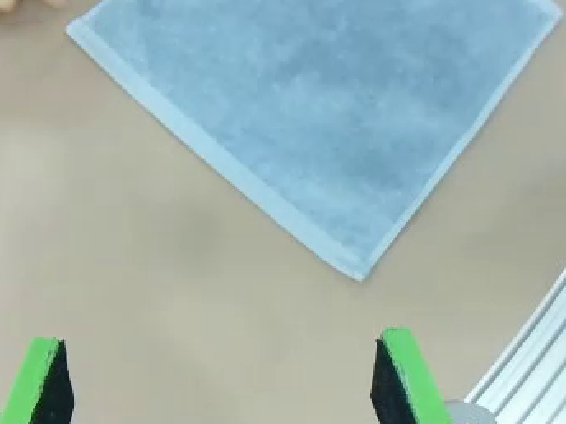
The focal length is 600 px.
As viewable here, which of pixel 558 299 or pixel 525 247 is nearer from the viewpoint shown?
pixel 525 247

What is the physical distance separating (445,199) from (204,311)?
0.705 feet

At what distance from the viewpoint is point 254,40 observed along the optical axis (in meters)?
0.506

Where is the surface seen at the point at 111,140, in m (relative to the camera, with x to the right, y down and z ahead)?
(-0.144, -0.060, 0.485)

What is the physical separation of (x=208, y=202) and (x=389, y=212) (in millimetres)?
146

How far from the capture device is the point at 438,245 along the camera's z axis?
1.561 feet

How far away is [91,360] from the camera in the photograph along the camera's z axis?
44.8 centimetres

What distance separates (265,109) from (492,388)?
37.1 centimetres

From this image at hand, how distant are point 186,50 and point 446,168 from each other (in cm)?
24.5

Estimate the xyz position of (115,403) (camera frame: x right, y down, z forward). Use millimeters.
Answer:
(-129, 152, 442)

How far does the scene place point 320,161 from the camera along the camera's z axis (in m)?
0.486

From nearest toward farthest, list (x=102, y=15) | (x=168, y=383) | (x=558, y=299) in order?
1. (x=168, y=383)
2. (x=102, y=15)
3. (x=558, y=299)

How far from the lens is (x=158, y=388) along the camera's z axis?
44.6 centimetres

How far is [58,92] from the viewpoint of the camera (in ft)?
1.617

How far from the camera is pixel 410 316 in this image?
0.464 metres

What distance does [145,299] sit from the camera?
1.508 ft

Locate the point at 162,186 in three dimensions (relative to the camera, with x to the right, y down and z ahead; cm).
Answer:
(-9.8, -2.1, 47.9)

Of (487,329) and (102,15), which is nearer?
(487,329)

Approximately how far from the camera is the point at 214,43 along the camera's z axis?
50.5 centimetres

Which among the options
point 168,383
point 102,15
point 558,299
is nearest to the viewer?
point 168,383

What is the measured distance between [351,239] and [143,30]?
257 millimetres

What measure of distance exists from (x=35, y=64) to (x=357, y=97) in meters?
0.290
